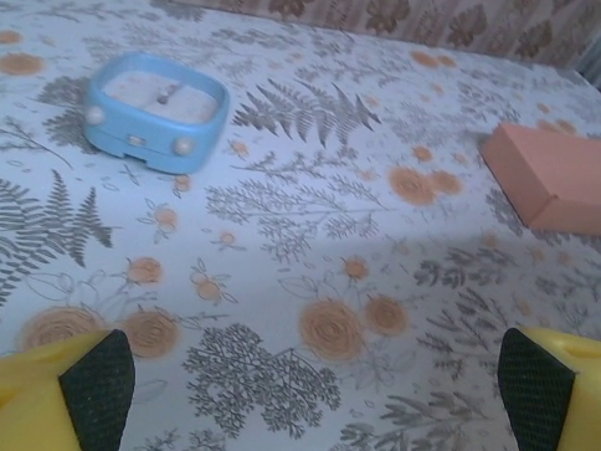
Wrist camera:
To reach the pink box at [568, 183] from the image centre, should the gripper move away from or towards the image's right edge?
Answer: Towards
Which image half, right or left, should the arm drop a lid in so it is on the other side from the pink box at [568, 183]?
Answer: Left
